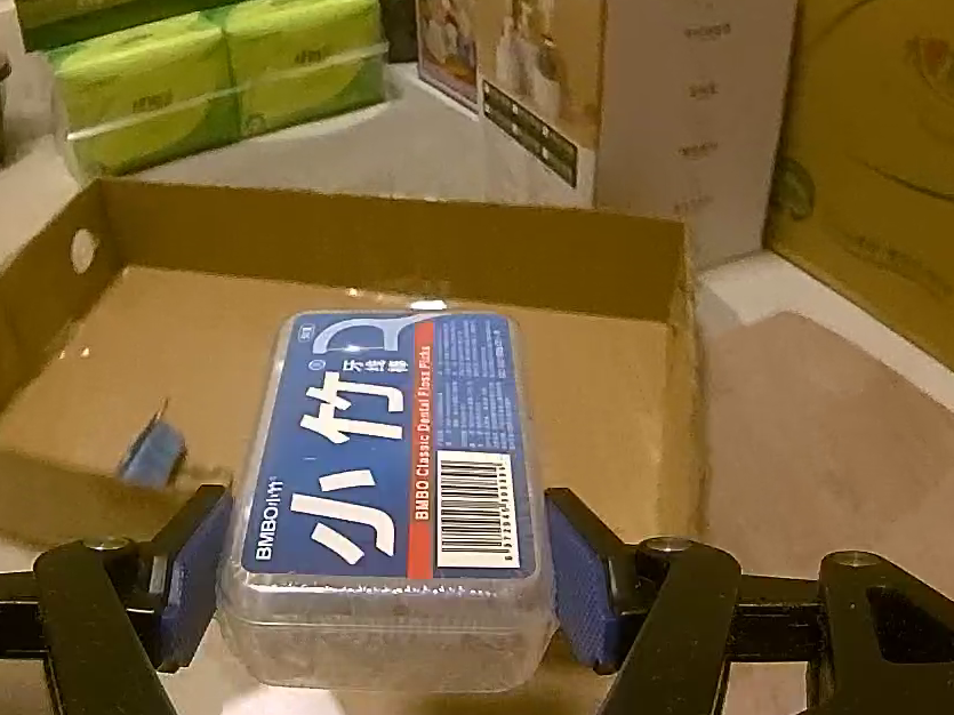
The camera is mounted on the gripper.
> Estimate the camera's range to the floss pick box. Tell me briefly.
Close to 13.0 centimetres.
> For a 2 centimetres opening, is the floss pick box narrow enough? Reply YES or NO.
NO.
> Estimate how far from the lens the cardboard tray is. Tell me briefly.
It's about 44.5 centimetres away.
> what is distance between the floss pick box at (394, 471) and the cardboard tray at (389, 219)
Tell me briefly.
Just about 32.2 centimetres.
